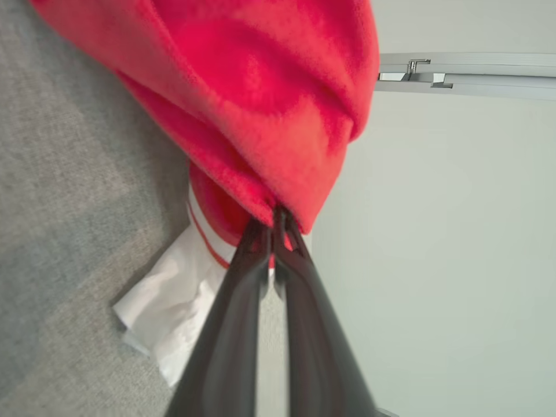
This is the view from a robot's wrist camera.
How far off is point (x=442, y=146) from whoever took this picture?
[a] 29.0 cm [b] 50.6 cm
[b]
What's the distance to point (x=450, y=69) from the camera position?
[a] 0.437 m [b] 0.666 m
[a]
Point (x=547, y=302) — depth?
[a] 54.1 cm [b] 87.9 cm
[a]
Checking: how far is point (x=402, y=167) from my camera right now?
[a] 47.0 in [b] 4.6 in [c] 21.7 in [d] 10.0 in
[c]
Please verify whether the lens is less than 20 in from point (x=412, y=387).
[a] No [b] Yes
[a]
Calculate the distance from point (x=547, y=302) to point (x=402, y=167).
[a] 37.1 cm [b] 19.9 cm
[a]
